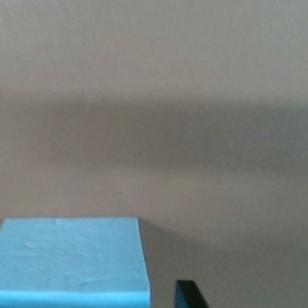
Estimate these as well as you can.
depth at the spot at pixel x=57, y=63: 16.1 centimeters.
the spot at pixel x=212, y=269 camera distance: 19.4 centimeters.
depth at the spot at pixel x=159, y=59: 16.6 centimeters.
the spot at pixel x=57, y=63 distance from the spot at pixel x=235, y=230: 11.2 centimeters.
line length the spot at pixel x=218, y=139 to the spot at pixel x=159, y=59: 4.4 centimeters.
distance between the spot at pixel x=212, y=269 and the spot at pixel x=193, y=14: 11.8 centimeters.
the spot at pixel x=218, y=139 depth (from camera): 17.8 centimeters.
far object the spot at pixel x=193, y=14 vs the spot at pixel x=235, y=230: The spot at pixel x=235, y=230.
